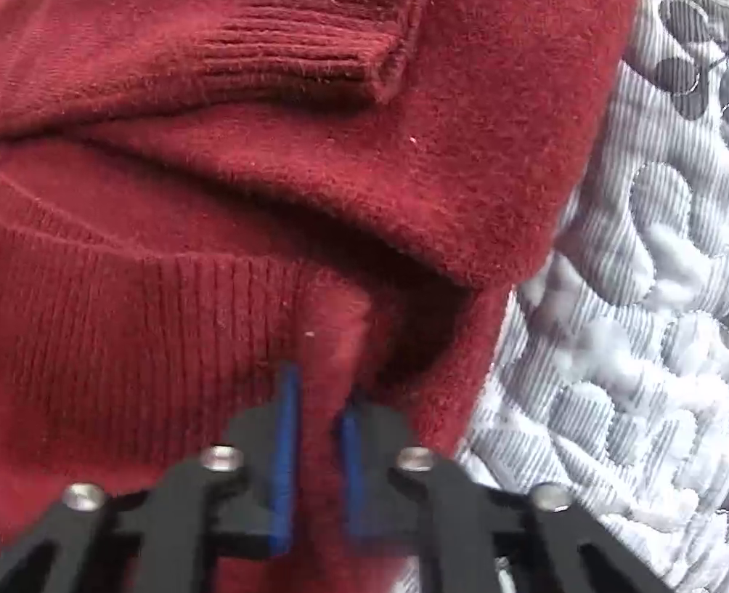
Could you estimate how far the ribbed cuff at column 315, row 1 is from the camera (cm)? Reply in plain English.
In this image, the depth of the ribbed cuff at column 315, row 1 is roughly 11.6 cm.

